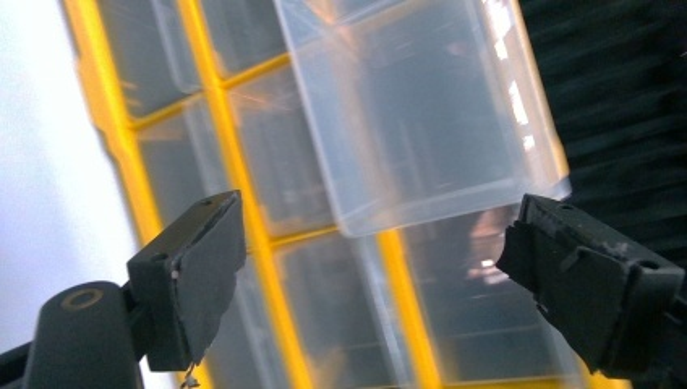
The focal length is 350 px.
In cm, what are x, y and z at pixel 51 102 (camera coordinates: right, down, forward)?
(-21.9, -6.8, 26.2)

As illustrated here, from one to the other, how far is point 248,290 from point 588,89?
1.960m

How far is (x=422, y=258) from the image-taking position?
0.742 feet

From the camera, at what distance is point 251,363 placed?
0.275 metres

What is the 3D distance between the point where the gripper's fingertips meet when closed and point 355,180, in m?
0.109

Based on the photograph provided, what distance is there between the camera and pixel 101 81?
0.920 ft

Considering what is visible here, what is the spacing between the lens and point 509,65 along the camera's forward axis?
190 mm

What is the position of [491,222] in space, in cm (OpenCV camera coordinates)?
(9.0, 1.7, 21.2)

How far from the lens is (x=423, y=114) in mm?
208

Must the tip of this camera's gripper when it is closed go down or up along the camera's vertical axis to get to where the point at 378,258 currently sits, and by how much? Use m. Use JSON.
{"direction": "down", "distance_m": 0.035}

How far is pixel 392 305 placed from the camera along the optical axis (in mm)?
228

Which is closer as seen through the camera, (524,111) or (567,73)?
(524,111)

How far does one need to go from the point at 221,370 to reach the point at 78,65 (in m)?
0.277

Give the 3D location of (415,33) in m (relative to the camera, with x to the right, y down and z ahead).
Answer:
(0.042, -0.093, 0.204)

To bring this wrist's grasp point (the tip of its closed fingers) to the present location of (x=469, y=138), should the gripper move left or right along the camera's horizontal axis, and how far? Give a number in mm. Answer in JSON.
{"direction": "right", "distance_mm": 63}

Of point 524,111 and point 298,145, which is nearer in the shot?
point 524,111

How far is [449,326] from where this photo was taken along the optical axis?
0.740 ft

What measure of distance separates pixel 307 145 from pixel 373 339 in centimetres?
14.1

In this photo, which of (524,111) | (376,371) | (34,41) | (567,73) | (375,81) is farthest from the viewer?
(567,73)

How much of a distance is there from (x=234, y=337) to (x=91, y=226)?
0.138 m

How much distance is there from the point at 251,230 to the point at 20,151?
16.2 cm

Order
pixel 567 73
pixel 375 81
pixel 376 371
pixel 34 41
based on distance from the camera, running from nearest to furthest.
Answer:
1. pixel 375 81
2. pixel 376 371
3. pixel 34 41
4. pixel 567 73

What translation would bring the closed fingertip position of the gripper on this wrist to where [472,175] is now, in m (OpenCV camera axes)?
(0.065, -0.017, 0.089)

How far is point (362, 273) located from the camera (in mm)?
230

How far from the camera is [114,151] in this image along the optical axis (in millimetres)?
286

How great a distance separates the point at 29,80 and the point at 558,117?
6.452 ft
